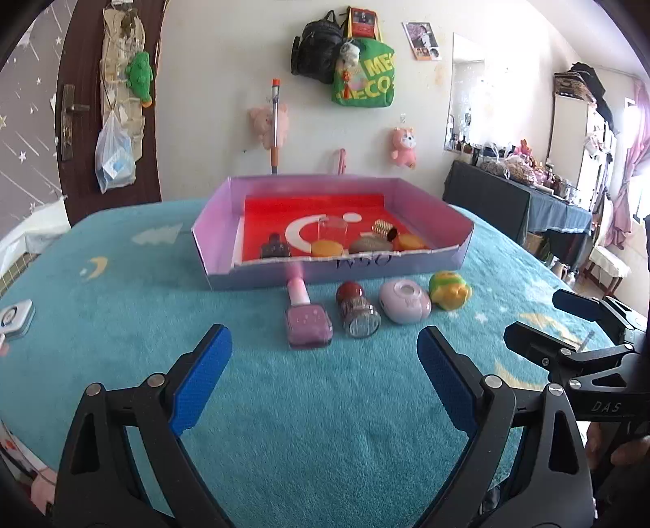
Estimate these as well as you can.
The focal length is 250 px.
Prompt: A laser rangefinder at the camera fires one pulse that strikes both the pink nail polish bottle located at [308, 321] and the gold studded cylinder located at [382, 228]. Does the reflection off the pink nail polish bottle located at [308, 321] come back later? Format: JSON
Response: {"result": "no"}

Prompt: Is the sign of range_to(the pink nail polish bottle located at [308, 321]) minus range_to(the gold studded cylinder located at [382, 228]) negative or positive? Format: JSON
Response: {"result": "negative"}

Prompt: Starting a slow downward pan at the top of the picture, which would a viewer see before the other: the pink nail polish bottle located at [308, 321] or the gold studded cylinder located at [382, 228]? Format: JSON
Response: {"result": "the gold studded cylinder"}

